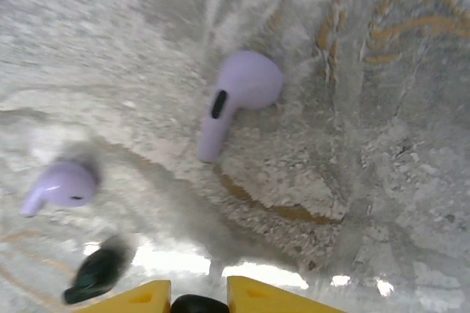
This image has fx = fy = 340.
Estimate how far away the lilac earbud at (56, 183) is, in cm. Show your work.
Physical span ≈ 1.3 cm
Endpoints: (52, 165), (61, 206)
Span in pixels = √((61 − 52)² + (206 − 165)²) = 42 px
Distance = focal length × physical span ÷ span in pixels = 340 × 1.3 ÷ 42 = 10.5 cm
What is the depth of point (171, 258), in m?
0.114
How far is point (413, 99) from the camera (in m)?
0.084
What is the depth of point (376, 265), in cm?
9.7
